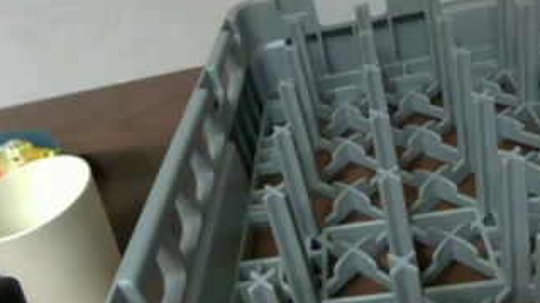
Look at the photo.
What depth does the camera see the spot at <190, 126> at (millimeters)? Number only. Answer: 325
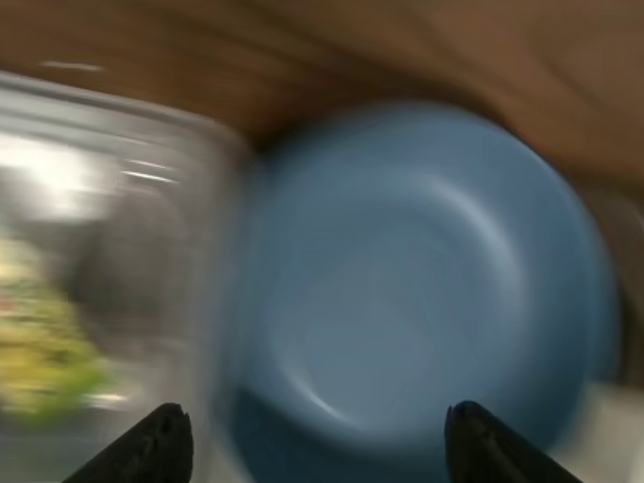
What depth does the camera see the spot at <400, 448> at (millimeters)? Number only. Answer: 267
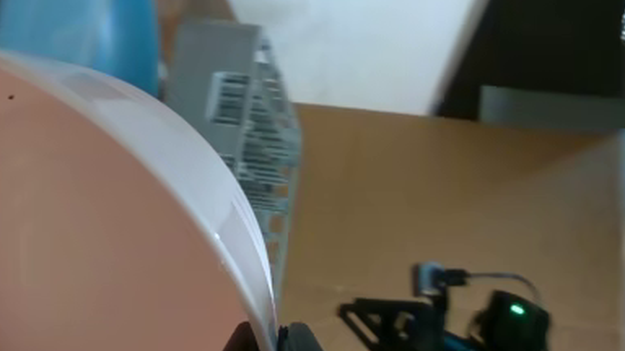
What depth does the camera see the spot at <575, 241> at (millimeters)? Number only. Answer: 1125
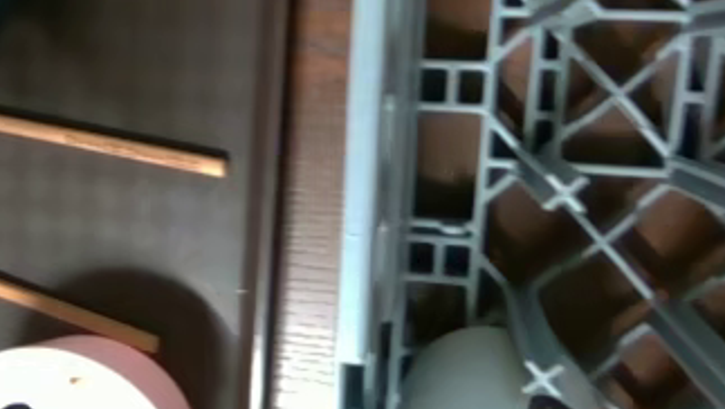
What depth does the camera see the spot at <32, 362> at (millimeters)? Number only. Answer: 307
